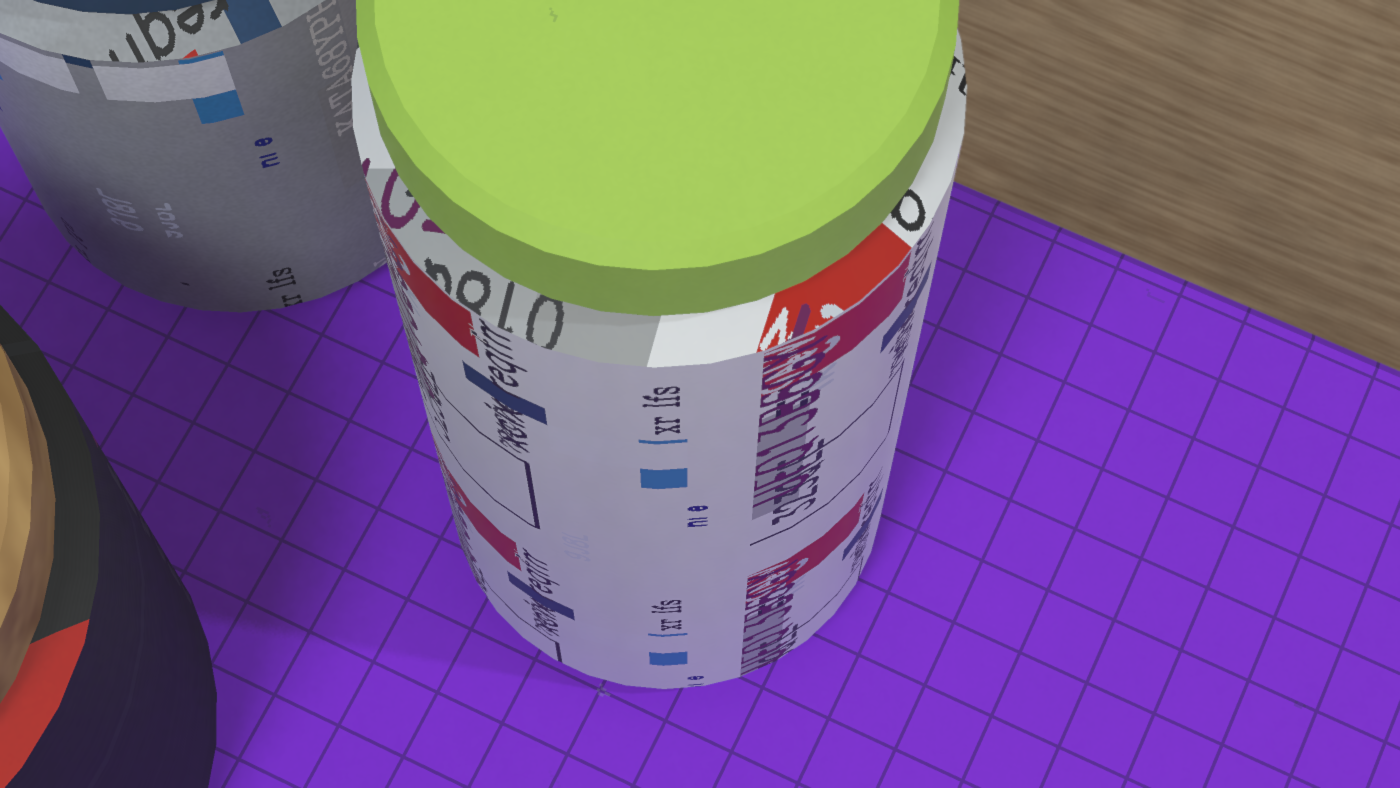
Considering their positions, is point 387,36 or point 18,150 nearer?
point 387,36

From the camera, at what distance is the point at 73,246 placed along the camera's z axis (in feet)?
1.307

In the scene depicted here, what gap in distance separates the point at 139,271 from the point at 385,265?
0.039m

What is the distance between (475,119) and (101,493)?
0.278 feet

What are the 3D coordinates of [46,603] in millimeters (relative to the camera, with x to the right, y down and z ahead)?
(-74, 24, 290)

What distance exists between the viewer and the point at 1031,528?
38.9 cm

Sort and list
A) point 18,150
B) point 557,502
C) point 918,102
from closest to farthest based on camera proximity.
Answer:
point 918,102, point 557,502, point 18,150

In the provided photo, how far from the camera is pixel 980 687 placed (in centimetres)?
38.0

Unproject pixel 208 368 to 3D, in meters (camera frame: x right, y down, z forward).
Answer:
(-0.077, -0.004, 0.398)

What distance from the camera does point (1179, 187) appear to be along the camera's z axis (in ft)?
3.860

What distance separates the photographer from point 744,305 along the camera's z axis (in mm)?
257

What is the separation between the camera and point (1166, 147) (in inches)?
46.61

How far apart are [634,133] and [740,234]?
1.5cm

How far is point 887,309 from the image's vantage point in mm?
272

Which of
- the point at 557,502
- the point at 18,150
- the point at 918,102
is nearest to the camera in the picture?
the point at 918,102

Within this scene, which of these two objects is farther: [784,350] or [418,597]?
[418,597]

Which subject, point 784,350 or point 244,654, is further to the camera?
point 244,654

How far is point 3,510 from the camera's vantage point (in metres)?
0.278

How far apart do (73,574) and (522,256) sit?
0.080 meters

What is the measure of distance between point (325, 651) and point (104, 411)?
0.173 feet

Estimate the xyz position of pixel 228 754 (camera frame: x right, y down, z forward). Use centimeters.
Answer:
(-6.9, 5.3, 37.6)

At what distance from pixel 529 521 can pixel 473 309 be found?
62 millimetres

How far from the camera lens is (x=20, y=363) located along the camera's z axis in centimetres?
30.2
